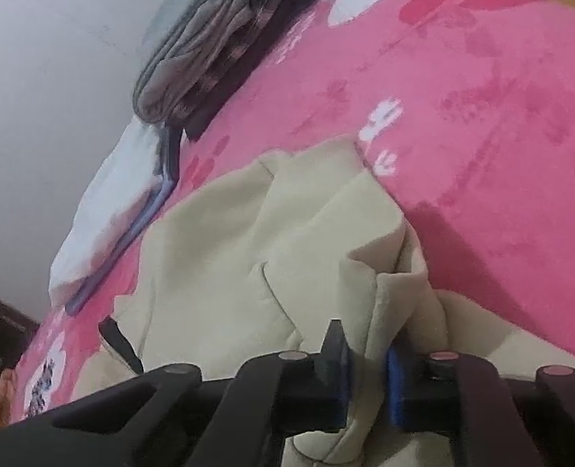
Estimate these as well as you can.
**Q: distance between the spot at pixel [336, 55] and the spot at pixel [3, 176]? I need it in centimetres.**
Approximately 169.4 cm.

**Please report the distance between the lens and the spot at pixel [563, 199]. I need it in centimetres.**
Approximately 15.7 cm.

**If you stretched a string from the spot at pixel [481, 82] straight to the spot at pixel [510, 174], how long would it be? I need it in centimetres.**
Approximately 6.5 cm.

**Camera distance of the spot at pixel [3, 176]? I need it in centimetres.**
Approximately 169.7 cm.

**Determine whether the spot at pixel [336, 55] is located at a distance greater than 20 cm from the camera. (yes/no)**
Yes.

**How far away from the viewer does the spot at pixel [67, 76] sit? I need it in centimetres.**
Approximately 150.6 cm.

